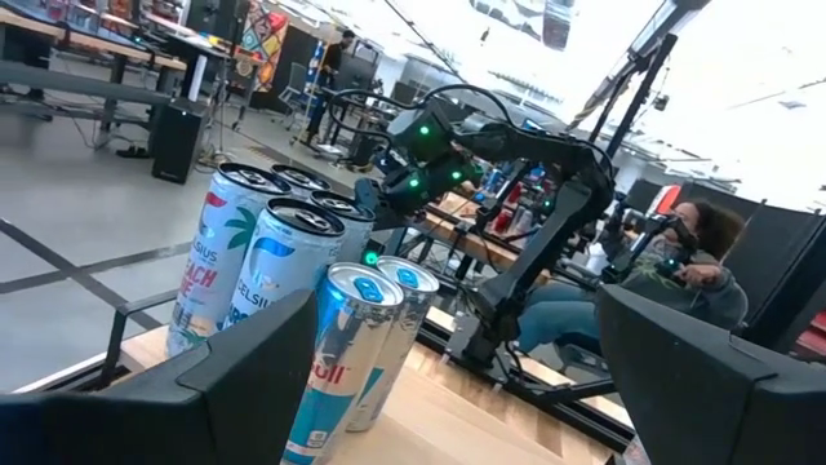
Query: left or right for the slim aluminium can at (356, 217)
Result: Left
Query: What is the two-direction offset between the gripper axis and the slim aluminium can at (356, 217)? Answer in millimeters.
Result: 55 mm left / 40 mm down
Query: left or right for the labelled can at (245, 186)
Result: Left
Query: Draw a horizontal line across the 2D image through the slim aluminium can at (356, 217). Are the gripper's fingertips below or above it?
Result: Below
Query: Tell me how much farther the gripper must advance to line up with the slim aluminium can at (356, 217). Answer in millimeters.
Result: 206 mm
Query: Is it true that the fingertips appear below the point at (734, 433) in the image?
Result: No
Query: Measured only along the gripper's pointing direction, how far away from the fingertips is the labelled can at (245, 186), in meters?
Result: 0.187 m
